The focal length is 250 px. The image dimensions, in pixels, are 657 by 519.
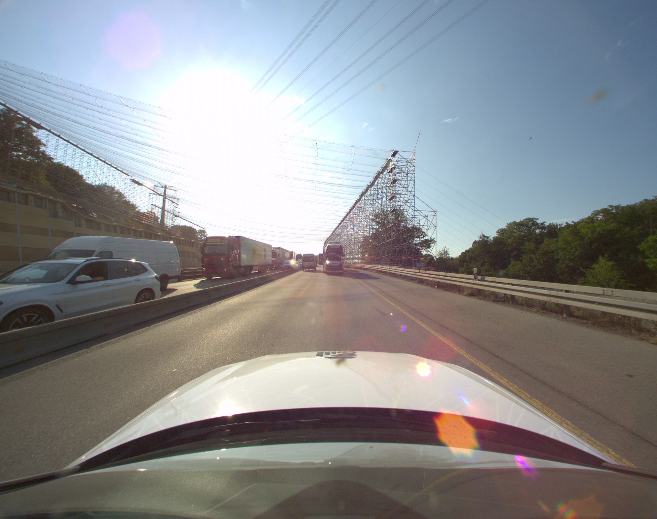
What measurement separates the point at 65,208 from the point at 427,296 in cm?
7312

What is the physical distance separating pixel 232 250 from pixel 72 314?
16567 mm

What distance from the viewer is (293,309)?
800cm

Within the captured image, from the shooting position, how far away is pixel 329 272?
26.7 metres

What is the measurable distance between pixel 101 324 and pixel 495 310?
10.2 meters

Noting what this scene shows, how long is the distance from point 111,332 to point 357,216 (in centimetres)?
5544

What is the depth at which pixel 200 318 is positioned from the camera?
6739mm

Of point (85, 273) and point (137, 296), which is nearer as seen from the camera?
point (85, 273)

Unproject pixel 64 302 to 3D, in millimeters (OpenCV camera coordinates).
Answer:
(-5619, 919, 5139)

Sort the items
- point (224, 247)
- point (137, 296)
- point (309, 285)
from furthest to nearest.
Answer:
point (224, 247) > point (309, 285) > point (137, 296)

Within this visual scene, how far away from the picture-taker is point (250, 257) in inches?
1055

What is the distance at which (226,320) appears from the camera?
650 centimetres

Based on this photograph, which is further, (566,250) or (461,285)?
(566,250)

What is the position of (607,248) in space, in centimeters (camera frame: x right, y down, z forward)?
(7831, -255, 7025)

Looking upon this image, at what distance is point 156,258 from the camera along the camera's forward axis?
12.9 metres

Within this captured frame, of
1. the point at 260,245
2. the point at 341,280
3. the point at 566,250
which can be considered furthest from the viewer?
the point at 566,250

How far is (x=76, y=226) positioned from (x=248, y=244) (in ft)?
179

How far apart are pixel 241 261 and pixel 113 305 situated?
17937 mm

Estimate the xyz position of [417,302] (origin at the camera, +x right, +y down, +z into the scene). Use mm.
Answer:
(3139, 1630, 9153)

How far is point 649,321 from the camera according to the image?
529cm

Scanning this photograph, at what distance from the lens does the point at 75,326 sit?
468cm

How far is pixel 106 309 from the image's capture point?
20.3ft

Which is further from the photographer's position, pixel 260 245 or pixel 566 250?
pixel 566 250
